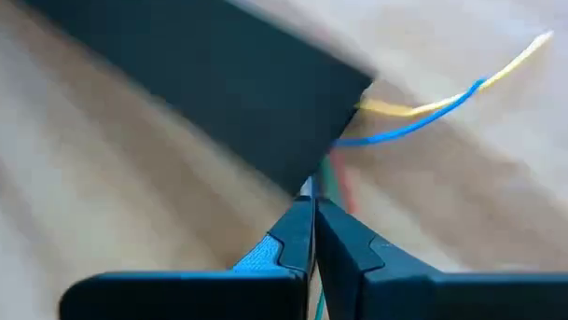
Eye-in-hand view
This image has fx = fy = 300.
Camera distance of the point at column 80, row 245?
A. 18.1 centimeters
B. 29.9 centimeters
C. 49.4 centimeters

A

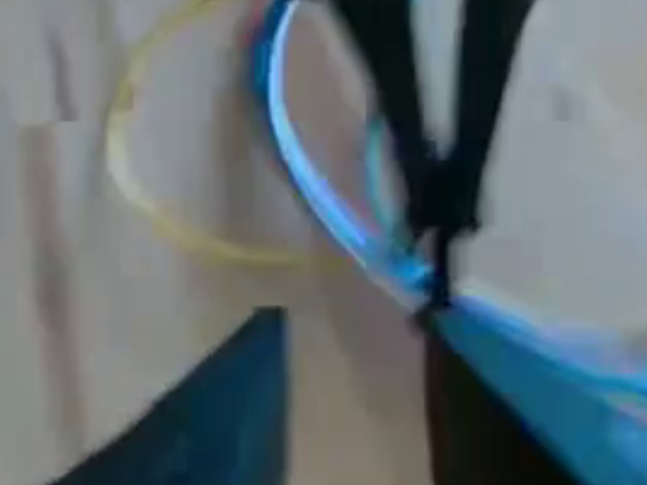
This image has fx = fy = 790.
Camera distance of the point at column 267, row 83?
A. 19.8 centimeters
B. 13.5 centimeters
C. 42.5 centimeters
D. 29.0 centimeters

D

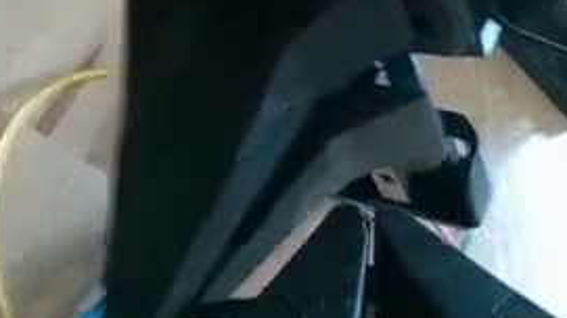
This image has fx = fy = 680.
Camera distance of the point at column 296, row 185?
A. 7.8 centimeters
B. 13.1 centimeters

B

